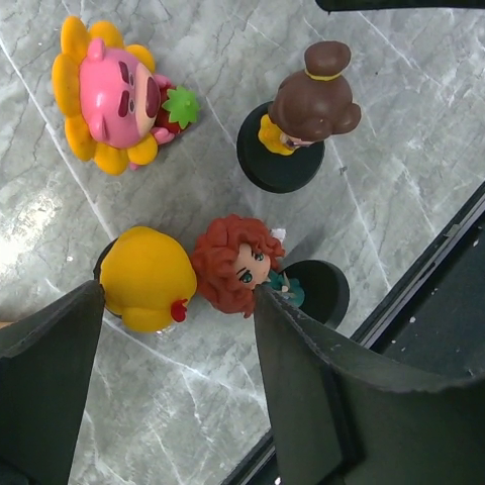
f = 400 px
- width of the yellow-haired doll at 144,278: 3.7 centimetres.
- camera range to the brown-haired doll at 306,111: 15.1 centimetres.
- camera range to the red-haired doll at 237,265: 17.3 centimetres.
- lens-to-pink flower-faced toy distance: 13.9 centimetres.
